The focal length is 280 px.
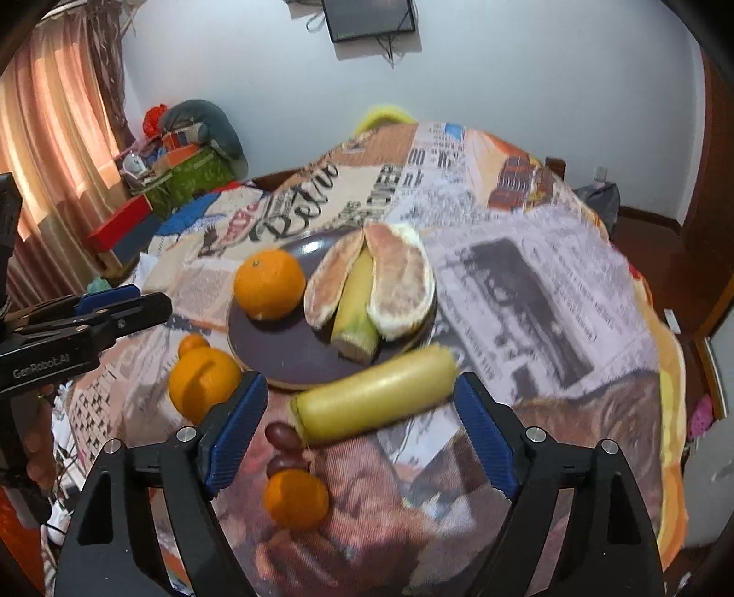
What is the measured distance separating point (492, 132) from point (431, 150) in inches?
39.01

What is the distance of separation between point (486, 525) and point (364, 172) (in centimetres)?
54.4

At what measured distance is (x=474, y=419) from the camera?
0.09 metres

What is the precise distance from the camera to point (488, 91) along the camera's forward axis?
1.01 metres

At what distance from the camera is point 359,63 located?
3.387 ft

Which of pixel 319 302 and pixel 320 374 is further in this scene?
pixel 319 302

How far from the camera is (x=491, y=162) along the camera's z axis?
18.72 inches

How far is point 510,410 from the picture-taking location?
81 mm

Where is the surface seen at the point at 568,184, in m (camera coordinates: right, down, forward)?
(1.157, -0.659, 1.237)

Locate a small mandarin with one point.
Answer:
(194,345)

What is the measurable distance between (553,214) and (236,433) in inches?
16.77

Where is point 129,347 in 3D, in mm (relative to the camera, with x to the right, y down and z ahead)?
(-280, 56, 246)

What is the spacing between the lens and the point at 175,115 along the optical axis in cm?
112.0

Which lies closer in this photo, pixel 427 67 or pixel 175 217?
pixel 175 217

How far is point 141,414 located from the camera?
18.6 centimetres

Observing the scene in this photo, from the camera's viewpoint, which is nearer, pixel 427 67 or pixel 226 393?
pixel 226 393

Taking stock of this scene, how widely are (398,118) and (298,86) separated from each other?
0.55 m

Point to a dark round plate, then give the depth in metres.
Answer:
(280, 363), 0.217 metres

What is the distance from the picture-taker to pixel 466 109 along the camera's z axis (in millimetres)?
1117
